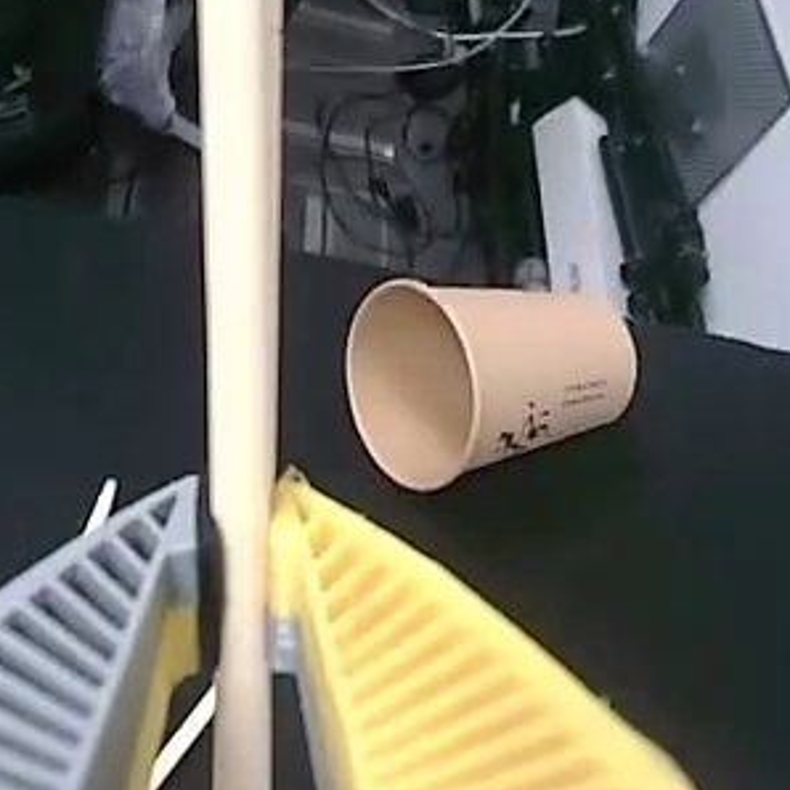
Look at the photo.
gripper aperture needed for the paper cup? ~0.060 m
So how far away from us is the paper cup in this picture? ~0.388 m
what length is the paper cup ~0.105 m
